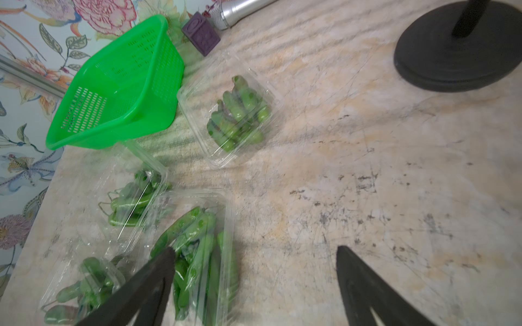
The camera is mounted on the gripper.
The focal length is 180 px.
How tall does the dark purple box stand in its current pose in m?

I'd say 0.056 m.

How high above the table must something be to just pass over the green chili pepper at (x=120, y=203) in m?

Its top is 0.058 m up.

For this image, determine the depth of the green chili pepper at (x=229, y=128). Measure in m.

Roughly 0.291 m from the viewpoint.

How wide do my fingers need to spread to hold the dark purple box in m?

0.058 m or so.

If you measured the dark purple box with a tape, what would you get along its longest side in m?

Probably 0.081 m.

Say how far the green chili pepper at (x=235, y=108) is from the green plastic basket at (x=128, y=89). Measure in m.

Around 0.460 m.

